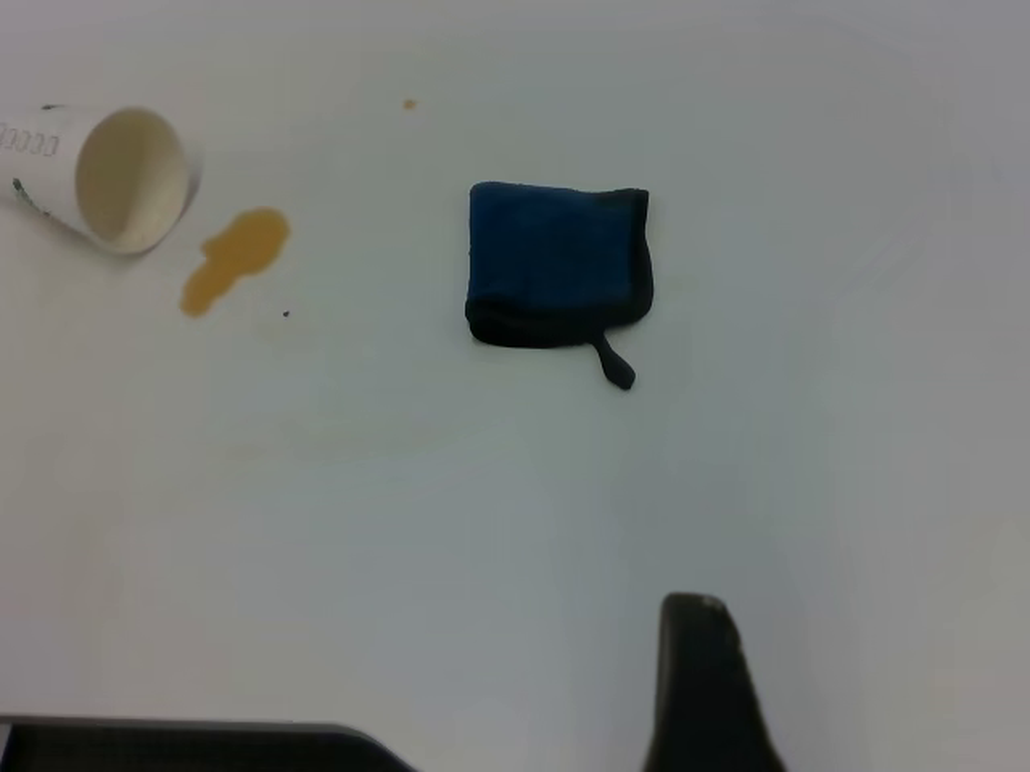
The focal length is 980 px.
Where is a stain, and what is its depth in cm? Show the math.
Location: (248, 245)
Opposite edges: (182, 296), (284, 218)
Apparent size = sqrt((284 - 182)^2 + (296 - 218)^2) = 128 px
Physical size: about 8.3 cm
Depth = focal length * physical size / apparent size = 980 * 8.3 / 128 = 63.5 cm
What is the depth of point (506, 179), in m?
0.646
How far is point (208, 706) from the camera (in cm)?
47.1
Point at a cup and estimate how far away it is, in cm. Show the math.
Location: (105, 172)
Opposite edges: (91, 239), (96, 110)
Apparent size = sqrt((96 - 91)^2 + (239 - 110)^2) = 129 px
Physical size: about 7.5 cm
Depth = focal length * physical size / apparent size = 980 * 7.5 / 129 = 57.0 cm
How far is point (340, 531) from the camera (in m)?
0.516
